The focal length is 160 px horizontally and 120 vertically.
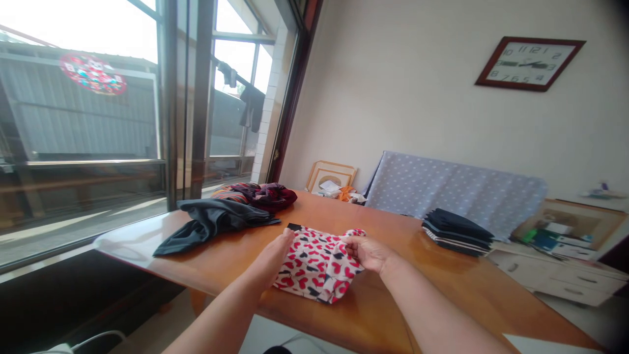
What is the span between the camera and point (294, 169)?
5.868 ft

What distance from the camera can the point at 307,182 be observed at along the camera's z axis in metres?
1.85

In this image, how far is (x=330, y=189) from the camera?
1.63 m

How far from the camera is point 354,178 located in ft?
5.65

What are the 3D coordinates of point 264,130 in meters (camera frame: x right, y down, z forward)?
(-0.501, -0.664, 1.526)

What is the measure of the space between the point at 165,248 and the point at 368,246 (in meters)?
0.49

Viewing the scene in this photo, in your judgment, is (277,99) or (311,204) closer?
(311,204)

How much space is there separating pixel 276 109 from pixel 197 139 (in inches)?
35.95

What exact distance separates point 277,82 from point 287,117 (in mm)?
338

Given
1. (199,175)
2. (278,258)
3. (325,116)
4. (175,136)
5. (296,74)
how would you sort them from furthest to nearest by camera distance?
(325,116)
(296,74)
(199,175)
(175,136)
(278,258)

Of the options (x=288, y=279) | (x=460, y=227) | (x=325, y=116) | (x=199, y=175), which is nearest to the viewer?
(x=288, y=279)

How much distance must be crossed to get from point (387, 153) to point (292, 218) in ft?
3.75

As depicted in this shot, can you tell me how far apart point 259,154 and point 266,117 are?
47.9cm

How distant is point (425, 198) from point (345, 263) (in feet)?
4.90

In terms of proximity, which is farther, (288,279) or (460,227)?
(460,227)

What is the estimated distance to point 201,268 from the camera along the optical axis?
36.8cm

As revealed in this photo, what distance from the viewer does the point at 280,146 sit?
1.53 m

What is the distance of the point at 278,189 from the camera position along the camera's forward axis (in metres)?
0.75

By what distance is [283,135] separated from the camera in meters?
1.50

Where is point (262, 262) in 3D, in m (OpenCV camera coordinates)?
(-0.097, 0.195, 0.285)

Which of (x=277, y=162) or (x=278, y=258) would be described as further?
(x=277, y=162)

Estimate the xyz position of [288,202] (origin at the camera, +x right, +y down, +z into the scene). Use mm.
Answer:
(-134, 136, 760)

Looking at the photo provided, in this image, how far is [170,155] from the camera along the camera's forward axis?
74.9 cm
